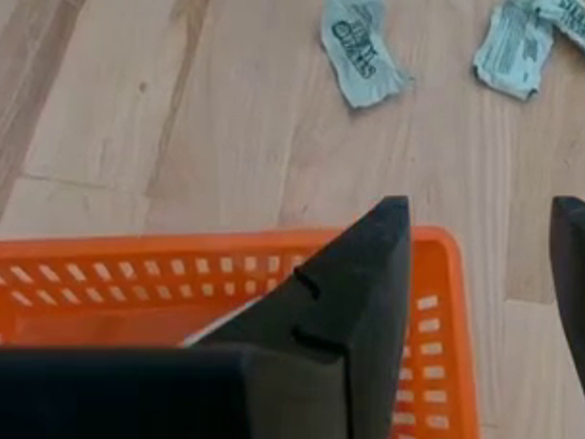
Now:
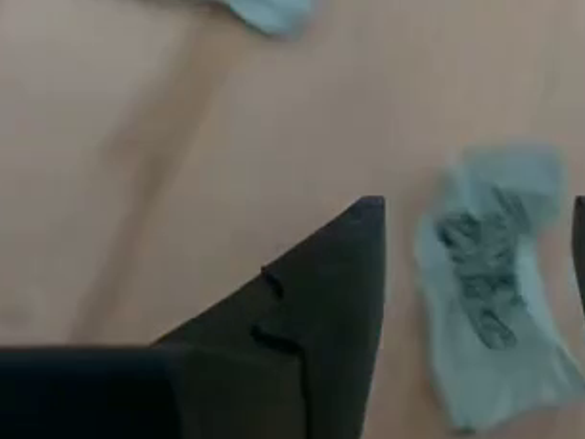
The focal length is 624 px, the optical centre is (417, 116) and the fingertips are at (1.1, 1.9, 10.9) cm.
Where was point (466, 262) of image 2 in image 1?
[347, 42]
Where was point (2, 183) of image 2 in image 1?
[127, 37]
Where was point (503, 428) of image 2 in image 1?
[376, 105]
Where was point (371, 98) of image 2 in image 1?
out of view
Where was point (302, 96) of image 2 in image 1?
out of view
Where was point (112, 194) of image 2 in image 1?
[176, 38]
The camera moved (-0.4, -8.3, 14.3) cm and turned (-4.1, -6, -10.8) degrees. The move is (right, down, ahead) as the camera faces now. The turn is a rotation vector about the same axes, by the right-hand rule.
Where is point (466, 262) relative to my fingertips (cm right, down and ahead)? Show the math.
In image 1: (347, 42)
Lens distortion: small
With the camera's turn undone = (347, 42) rotated by (4.1, 6, 10.8) degrees = (431, -9)
Parallax in y = -9 − 262 = -271 px
Pixels from centre = -9 − 116 = -125 px
Depth = (focal length × move down − pixels from centre × move ahead) ÷ parallax = (624 × (-8.3) − (-125) × 14.3) ÷ (-271) = (-5179.2 − (-1787.5)) ÷ (-271) = -3391.7 ÷ (-271) = 12.5 cm
Right of the camera = (x − centre x) × depth ÷ focal length = (466 − 417) × 12.5 ÷ 624 = 1.0 cm
Down from the camera = (y − centre y) × depth ÷ focal length = (262 − 116) × 12.5 ÷ 624 = 2.9 cm
Offset = (right, down, depth) − fingertips = (1.0, 2.9, 12.5) − (1.1, 1.9, 10.9) = (-0.1, 1.0, 1.6) cm
Between the fingers? maybe
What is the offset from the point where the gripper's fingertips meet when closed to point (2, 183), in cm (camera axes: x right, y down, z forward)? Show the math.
In image 1: (127, 37)
Lens distortion: small
With the camera's turn undone = (127, 37) rotated by (4.1, 6, 10.8) degrees = (222, -50)
Parallax in y = -50 − 183 = -233 px
Pixels from centre = -50 − 116 = -166 px
Depth = (focal length × move down − pixels from centre × move ahead) ÷ parallax = (624 × (-8.3) − (-166) × 14.3) ÷ (-233) = (-5179.2 − (-2373.8)) ÷ (-233) = -2805.4 ÷ (-233) = 12.0 cm
Right of the camera = (x − centre x) × depth ÷ focal length = (2 − 417) × 12.0 ÷ 624 = -8.0 cm
Down from the camera = (y − centre y) × depth ÷ focal length = (183 − 116) × 12.0 ÷ 624 = 1.3 cm
Offset = (right, down, depth) − fingertips = (-8.0, 1.3, 12.0) − (1.1, 1.9, 10.9) = (-9.1, -0.6, 1.1) cm
Between the fingers? no
